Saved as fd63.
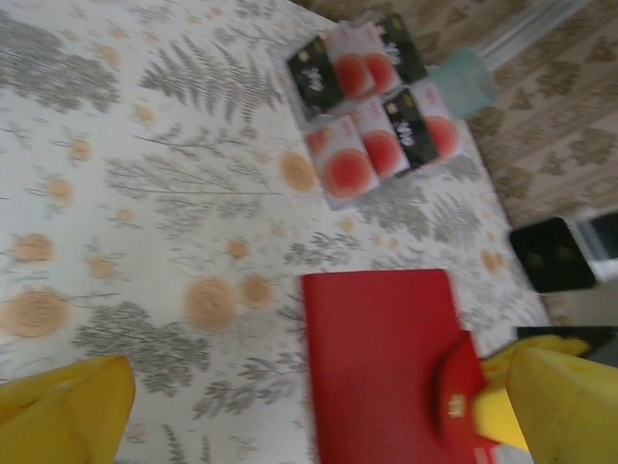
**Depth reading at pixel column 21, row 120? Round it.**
10 inches

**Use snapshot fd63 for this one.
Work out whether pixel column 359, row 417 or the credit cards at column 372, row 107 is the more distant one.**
the credit cards at column 372, row 107

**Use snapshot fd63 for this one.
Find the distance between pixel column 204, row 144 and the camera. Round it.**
13 inches

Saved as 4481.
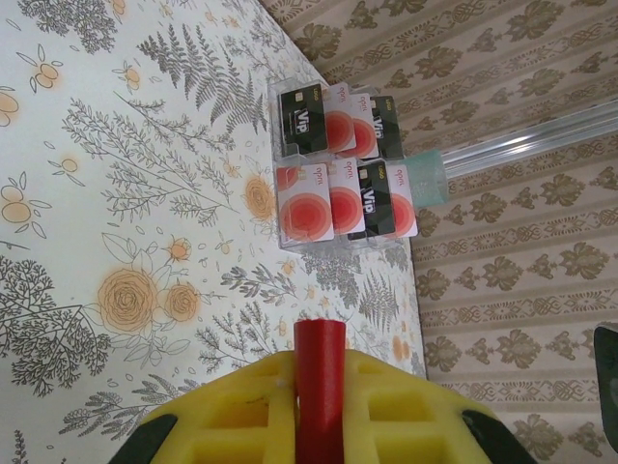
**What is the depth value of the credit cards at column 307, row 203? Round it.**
16 inches

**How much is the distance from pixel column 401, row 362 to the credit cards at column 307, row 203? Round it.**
14 inches

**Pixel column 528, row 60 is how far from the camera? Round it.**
23 inches

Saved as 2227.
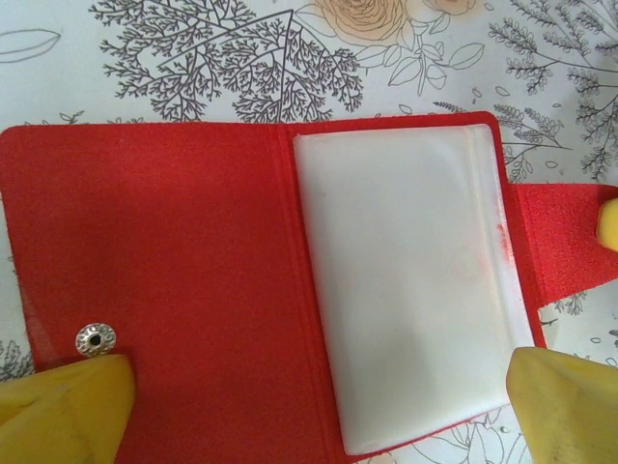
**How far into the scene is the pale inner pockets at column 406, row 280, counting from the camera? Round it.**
5 inches

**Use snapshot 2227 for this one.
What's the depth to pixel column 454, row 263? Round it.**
5 inches

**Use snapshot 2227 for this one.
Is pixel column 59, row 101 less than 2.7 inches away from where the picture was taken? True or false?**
false

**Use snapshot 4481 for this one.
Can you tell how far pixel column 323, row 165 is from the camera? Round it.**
16 inches

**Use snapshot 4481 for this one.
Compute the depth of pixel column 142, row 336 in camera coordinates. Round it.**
9 inches

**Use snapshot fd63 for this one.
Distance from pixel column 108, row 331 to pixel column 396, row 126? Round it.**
13 inches

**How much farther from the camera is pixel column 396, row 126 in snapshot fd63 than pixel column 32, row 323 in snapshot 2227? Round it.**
12 inches

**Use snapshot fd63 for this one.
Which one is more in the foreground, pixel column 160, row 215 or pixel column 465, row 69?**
pixel column 160, row 215

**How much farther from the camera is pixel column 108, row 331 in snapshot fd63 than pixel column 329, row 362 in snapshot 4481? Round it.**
7 inches

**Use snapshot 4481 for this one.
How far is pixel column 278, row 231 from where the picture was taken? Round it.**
16 inches

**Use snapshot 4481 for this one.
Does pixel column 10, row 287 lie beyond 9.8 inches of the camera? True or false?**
false

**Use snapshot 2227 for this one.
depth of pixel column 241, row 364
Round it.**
4 inches

